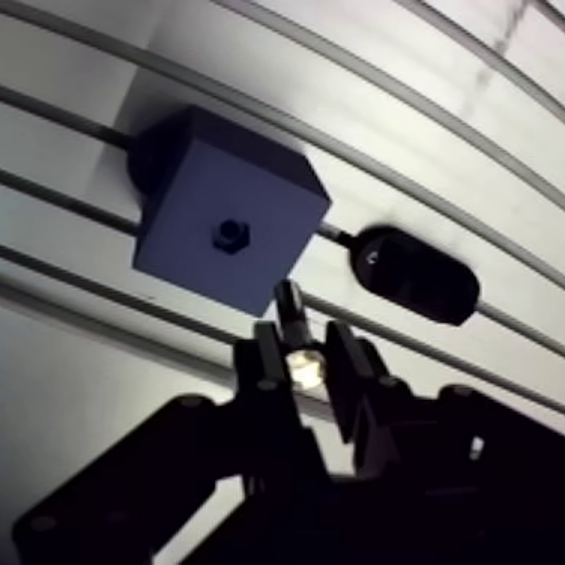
how wide the black oval moulded holder is? Round it.
Approx. 2in

How far is the black oval moulded holder from me, looking through this camera? Round it.
Approx. 14in

Give me the depth of the blue cube-shaped block. Round it.
Approx. 10in

